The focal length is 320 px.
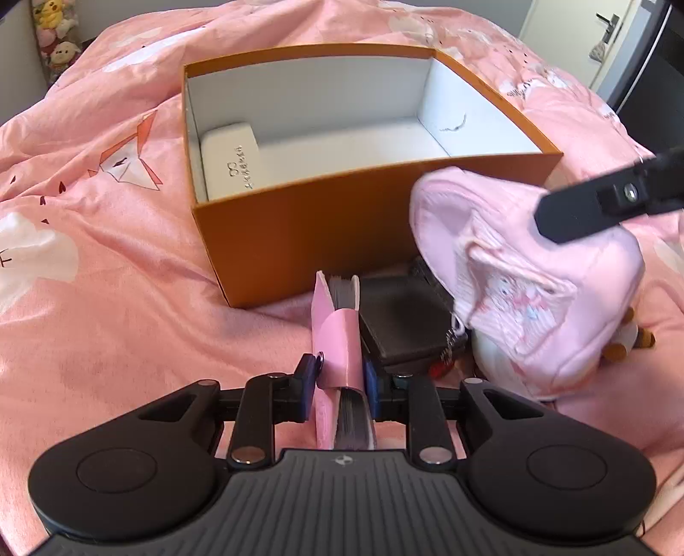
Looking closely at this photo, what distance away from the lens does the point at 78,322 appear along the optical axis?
146 mm

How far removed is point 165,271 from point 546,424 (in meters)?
0.266

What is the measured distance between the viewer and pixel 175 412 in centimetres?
7.5

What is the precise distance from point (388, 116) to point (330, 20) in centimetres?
23.3

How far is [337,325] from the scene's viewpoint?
0.468 feet

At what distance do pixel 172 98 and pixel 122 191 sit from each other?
0.169m

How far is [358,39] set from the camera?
426 millimetres

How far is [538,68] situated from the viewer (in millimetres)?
691

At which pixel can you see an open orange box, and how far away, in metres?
[342, 223], 0.193 metres

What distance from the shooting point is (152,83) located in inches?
12.19

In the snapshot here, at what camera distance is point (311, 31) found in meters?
0.399

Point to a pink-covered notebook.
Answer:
(338,325)

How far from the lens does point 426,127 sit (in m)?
0.391

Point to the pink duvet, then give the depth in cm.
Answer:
[107, 265], 20.8 cm

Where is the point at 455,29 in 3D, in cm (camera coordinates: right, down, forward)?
(39.3, -91.0, 80.4)

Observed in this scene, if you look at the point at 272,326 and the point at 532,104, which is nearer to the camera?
the point at 272,326

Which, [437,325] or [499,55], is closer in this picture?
[437,325]

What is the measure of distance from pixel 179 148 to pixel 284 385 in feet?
1.062

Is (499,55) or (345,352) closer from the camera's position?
(345,352)

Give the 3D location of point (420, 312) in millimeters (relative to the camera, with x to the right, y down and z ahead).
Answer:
(49, 16, 202)
